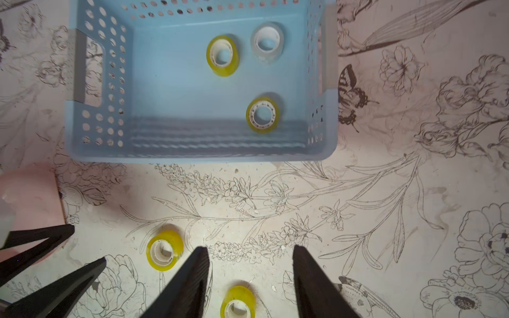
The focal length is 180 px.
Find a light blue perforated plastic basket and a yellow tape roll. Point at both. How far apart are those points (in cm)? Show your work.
Light blue perforated plastic basket: at (172, 111), depth: about 27.8 cm
Yellow tape roll: at (165, 247), depth: about 27.4 cm
Offset in the image plane: about 19.6 cm
Depth offset = 27.8 - 27.4 = 0.4 cm
Total distance = sqrt(offset in the image plane^2 + depth offset^2) = sqrt(19.6^2 + 0.4^2) = 19.6 cm
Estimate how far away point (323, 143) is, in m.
0.179
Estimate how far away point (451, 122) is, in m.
0.235
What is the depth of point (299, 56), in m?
0.258
